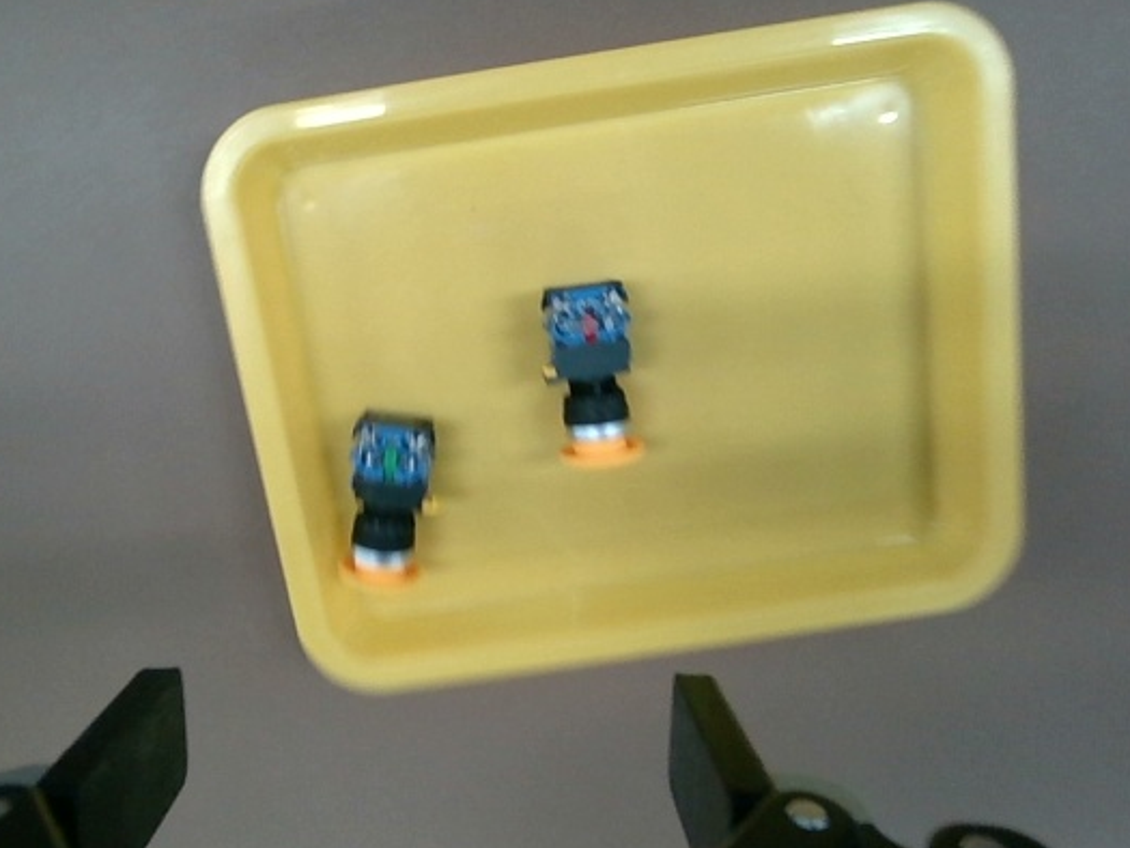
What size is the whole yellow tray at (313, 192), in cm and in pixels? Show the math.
Physical span ≈ 33.7 cm
Opposite edges: (248, 413), (1019, 294)
Apparent span = √((1019 - 248)² + (413 - 294)²) = 780 px
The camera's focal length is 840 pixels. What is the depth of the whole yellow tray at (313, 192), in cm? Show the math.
Depth = focal length × physical span / apparent span = 840 × 33.7 / 780 = 36.3 cm
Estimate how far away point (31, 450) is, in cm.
39.9
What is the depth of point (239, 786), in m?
0.44
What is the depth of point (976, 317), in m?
0.36
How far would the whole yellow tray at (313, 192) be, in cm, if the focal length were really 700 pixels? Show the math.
Depth = focal length × physical span / apparent span = 700 × 33.7 / 780 = 30.2 cm
